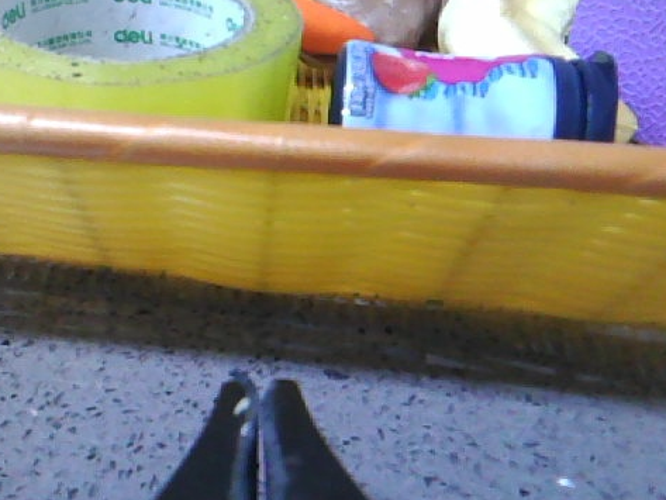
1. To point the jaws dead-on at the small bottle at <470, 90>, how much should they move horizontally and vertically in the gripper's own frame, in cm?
right 6.2 / up 4.2
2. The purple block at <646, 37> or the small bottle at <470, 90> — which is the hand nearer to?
small bottle
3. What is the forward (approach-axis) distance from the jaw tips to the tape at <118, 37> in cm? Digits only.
16.9
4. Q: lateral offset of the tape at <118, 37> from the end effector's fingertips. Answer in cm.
left 5.0
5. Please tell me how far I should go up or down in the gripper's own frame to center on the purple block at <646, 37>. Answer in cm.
up 5.2
